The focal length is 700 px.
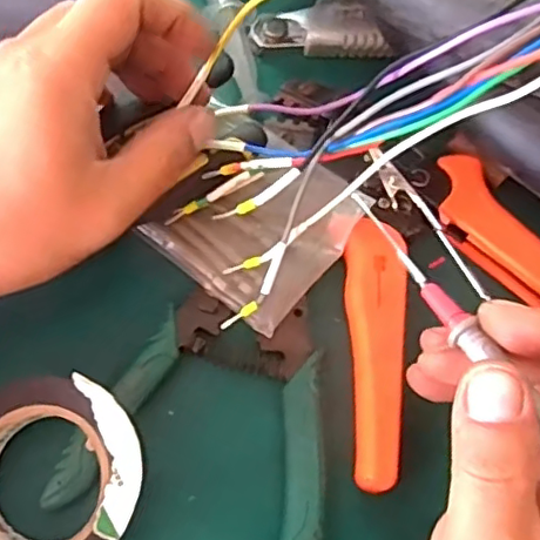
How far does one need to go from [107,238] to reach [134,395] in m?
0.07

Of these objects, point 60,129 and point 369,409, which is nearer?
point 60,129

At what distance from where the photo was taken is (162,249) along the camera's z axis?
0.29 meters

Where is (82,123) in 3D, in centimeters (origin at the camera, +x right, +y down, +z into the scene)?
(-6.1, -4.8, 22.4)

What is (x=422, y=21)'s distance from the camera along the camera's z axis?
0.901 ft

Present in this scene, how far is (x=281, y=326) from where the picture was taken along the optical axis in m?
0.29

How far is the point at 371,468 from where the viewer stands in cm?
26.1

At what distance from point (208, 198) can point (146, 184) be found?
4.8 cm

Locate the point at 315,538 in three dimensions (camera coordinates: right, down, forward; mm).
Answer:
(16, 97, 255)

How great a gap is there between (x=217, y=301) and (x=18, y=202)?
0.10 meters

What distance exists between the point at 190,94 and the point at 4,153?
8.8 cm

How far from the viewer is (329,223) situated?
0.992 ft

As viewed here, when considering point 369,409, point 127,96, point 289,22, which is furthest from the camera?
point 289,22

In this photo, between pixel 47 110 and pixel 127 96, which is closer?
pixel 47 110

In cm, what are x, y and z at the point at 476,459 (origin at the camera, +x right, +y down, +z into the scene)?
(5.7, 5.3, 19.7)

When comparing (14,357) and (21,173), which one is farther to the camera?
(14,357)

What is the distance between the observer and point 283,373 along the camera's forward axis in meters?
0.28

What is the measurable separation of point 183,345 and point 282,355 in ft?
0.13

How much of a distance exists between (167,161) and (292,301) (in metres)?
0.08

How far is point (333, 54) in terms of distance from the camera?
349 mm

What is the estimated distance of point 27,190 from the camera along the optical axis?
0.22 meters

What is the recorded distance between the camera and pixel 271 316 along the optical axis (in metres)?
0.28

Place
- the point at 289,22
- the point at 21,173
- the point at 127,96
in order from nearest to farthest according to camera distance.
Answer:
the point at 21,173 < the point at 127,96 < the point at 289,22
